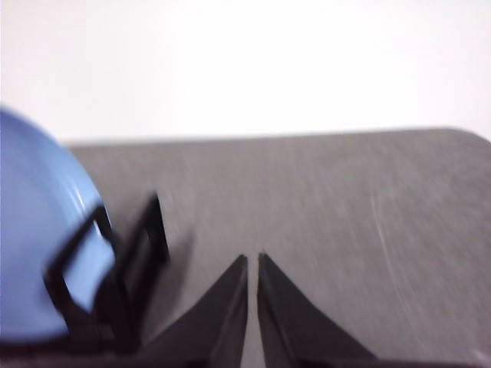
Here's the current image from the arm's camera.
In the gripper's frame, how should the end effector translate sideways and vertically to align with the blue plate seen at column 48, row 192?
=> Left 20.2cm / down 6.2cm.
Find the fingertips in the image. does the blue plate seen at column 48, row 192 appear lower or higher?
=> Higher.
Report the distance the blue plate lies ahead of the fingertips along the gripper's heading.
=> About 21.6cm.
